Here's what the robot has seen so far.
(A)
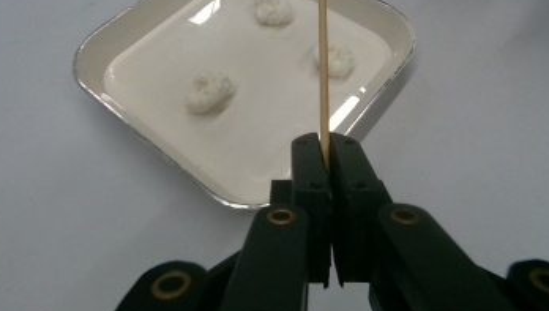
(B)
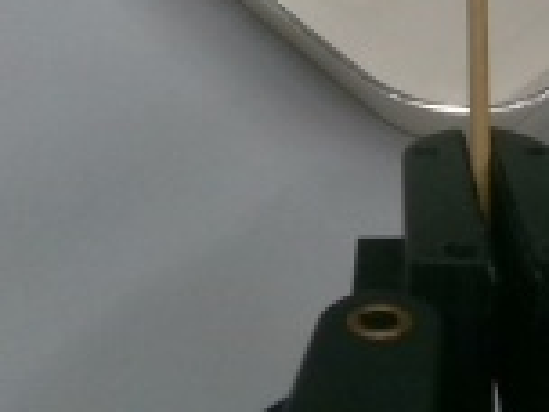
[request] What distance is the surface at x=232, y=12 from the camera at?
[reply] 19.9 cm
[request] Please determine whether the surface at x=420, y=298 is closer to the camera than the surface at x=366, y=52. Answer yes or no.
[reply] Yes
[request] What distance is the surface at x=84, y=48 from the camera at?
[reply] 19.4 cm
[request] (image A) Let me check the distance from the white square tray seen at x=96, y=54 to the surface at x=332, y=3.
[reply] 14.6 cm
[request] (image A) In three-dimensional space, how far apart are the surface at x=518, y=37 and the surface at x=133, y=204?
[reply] 24.7 cm
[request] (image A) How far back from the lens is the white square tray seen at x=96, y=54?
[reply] 19.6 cm
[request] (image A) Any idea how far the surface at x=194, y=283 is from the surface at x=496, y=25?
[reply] 24.4 cm
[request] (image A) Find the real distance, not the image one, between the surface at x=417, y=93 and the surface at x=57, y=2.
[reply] 24.5 cm
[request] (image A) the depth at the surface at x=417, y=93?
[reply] 19.2 cm
